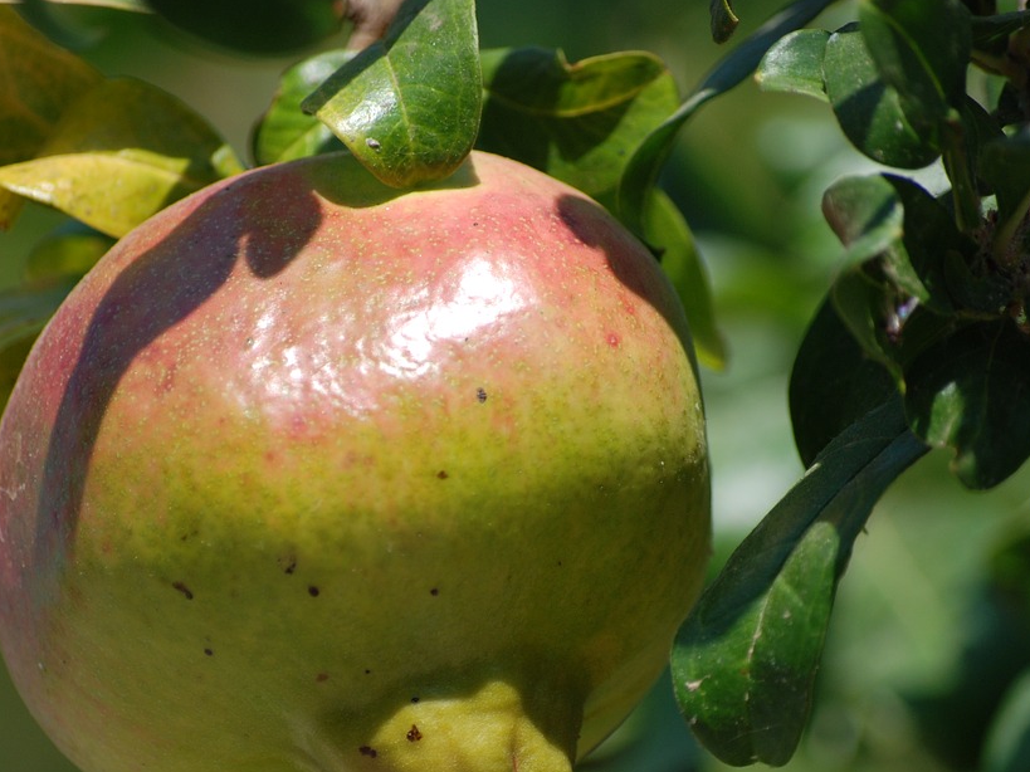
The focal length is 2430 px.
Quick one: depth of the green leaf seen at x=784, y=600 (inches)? 10.3in.
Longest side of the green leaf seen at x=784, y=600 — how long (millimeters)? 42mm.
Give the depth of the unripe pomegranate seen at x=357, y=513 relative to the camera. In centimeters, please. 25.5cm.
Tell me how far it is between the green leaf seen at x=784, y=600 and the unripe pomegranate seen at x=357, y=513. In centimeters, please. 4.7cm.
